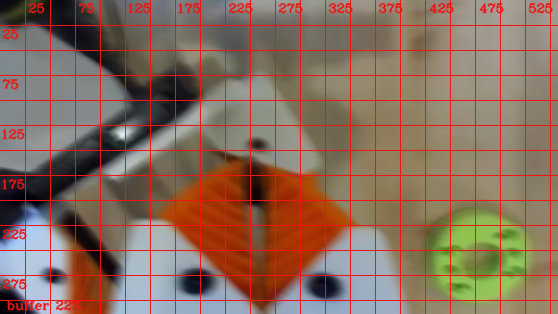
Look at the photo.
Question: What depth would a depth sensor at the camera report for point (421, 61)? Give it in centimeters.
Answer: 39.5 centimetres

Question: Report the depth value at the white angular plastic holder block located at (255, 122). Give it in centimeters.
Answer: 22.2 centimetres

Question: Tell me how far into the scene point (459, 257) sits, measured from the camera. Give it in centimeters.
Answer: 42.2 centimetres

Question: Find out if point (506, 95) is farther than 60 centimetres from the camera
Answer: No

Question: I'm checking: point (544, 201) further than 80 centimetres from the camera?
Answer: No

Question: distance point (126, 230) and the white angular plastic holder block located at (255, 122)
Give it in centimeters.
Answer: 25.6 centimetres

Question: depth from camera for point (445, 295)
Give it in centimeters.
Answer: 45.5 centimetres

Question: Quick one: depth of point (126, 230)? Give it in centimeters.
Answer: 42.4 centimetres

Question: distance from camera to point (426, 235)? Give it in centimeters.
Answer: 43.7 centimetres

